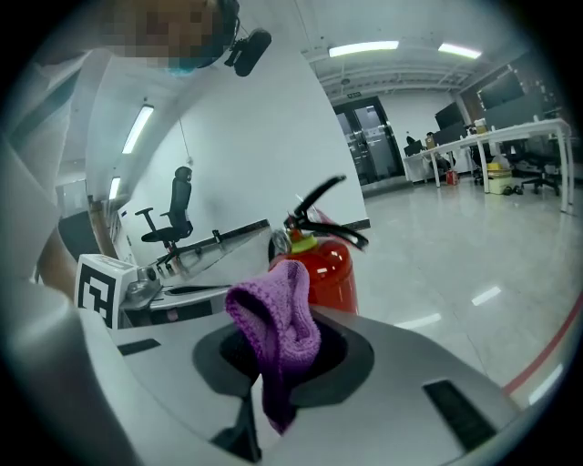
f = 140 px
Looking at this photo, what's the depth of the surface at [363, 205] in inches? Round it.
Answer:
48
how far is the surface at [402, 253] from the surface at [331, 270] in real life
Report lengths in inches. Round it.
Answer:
33
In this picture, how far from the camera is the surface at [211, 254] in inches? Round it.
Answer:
44
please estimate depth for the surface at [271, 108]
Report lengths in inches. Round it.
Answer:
44
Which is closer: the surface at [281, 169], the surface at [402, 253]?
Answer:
surface at [402, 253]
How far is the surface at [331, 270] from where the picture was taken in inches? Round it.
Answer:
6
